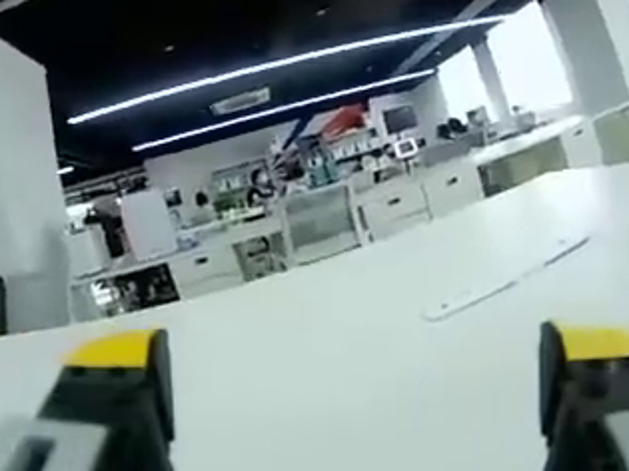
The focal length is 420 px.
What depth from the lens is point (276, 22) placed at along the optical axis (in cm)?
372.3

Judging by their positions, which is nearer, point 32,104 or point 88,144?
point 32,104

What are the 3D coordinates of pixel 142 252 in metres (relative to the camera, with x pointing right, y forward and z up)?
(-1.021, 2.390, -0.141)

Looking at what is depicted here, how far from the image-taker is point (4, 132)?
2285mm

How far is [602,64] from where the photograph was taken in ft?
10.969

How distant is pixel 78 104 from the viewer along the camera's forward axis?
3989mm

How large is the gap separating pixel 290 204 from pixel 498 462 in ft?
6.827

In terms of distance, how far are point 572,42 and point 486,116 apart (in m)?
1.423

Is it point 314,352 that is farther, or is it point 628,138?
point 628,138

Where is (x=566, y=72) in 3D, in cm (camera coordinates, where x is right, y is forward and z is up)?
(308.1, 419.7, 184.7)

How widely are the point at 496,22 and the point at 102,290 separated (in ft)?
18.195

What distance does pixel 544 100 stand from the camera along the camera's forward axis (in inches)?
184.27

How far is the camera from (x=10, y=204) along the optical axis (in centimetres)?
225.7

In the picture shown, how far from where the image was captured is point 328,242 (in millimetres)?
2345

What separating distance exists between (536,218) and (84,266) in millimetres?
2473

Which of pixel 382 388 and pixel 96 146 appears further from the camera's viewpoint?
pixel 96 146

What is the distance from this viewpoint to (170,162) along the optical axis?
15.918ft

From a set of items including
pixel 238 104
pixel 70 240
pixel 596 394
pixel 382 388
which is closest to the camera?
pixel 596 394

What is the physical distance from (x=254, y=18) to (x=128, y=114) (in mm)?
2008

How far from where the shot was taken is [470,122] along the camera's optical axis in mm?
4804

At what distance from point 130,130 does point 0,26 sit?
254.6cm

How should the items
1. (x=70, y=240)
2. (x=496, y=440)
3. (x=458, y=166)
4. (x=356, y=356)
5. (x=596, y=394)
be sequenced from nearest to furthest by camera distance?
(x=596, y=394)
(x=496, y=440)
(x=356, y=356)
(x=70, y=240)
(x=458, y=166)

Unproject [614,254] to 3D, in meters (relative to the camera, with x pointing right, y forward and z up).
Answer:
(0.387, 0.456, -0.048)
